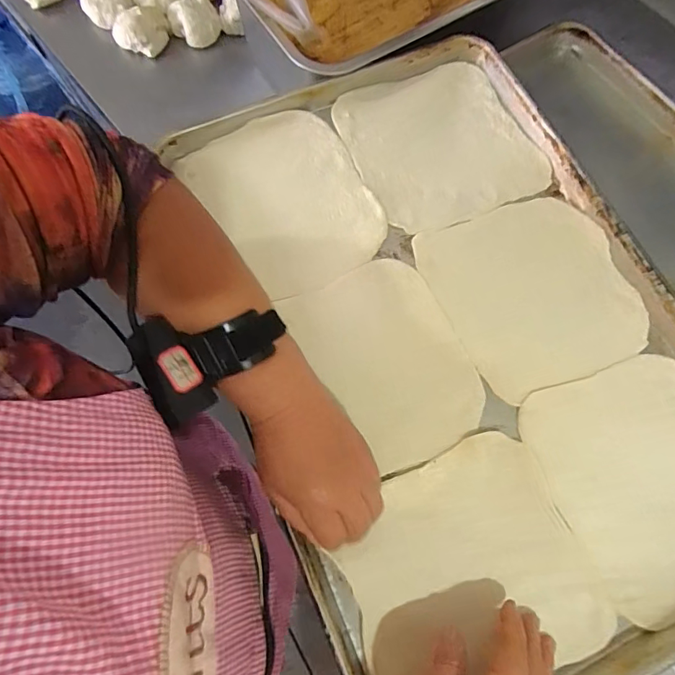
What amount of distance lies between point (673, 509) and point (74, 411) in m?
0.467

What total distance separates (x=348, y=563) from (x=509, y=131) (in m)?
0.471

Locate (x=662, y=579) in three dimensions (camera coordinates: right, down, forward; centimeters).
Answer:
(26.7, 19.8, 37.6)

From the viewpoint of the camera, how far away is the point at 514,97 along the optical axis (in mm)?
502

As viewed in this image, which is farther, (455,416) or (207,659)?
(455,416)

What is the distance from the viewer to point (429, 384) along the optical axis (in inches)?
16.54

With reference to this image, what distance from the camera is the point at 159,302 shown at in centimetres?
30.8

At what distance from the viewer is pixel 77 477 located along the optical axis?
21.5 cm

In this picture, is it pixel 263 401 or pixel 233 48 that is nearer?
pixel 263 401

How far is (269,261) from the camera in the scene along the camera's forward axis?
46.3 centimetres

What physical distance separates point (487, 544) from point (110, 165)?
0.400 meters

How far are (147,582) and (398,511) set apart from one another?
0.707 feet

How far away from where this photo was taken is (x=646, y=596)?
371mm

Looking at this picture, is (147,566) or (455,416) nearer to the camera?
(147,566)

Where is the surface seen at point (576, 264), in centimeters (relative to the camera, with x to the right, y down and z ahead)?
(24.1, -7.3, 45.5)

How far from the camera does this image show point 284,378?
1.056 ft

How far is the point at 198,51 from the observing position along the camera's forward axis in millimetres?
670

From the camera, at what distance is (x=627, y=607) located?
36.8 cm

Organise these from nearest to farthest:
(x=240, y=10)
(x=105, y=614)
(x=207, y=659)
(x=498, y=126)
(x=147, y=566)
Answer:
(x=105, y=614) < (x=147, y=566) < (x=207, y=659) < (x=498, y=126) < (x=240, y=10)

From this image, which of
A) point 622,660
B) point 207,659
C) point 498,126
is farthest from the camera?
point 498,126

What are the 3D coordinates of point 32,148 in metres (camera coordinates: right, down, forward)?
(-0.169, -0.105, 0.252)

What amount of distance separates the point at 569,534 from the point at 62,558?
373 mm

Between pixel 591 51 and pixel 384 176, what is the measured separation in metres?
0.342
